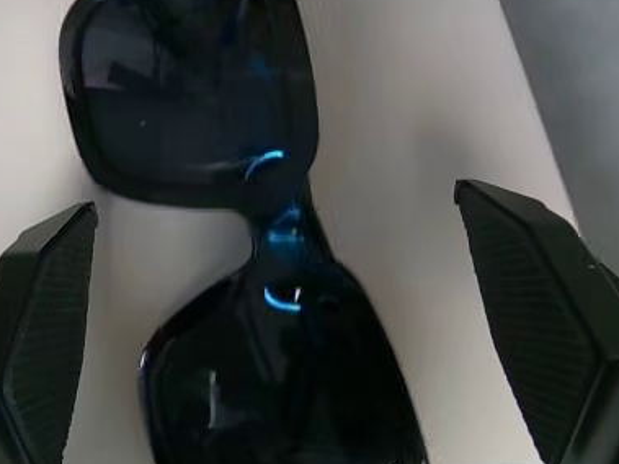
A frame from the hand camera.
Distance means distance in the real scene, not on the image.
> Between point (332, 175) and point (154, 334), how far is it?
~5.3 cm
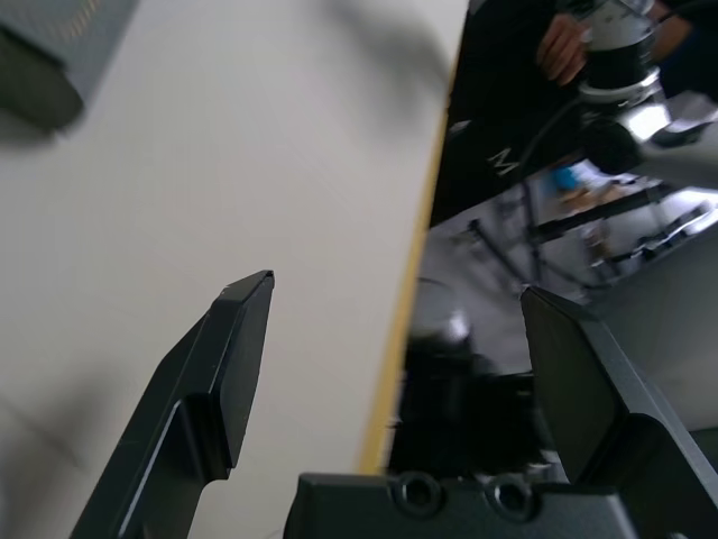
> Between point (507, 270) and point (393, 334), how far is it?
~198.0 cm
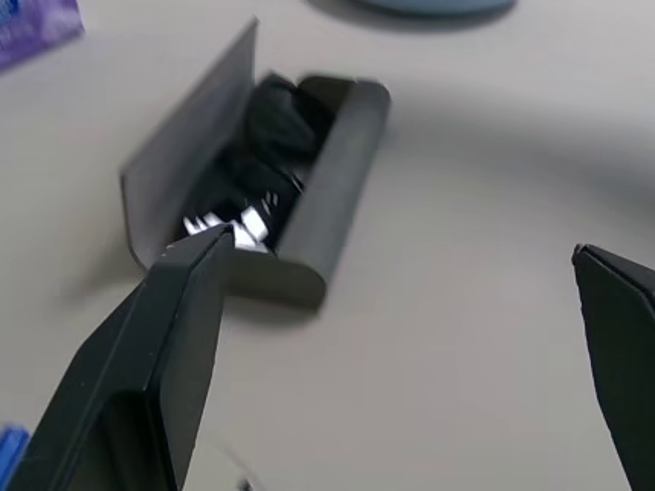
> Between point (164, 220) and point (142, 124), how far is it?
~10.5 cm
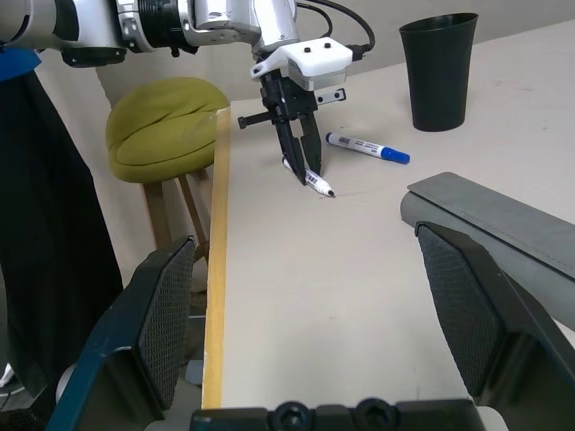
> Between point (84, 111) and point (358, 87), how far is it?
~86.4 cm
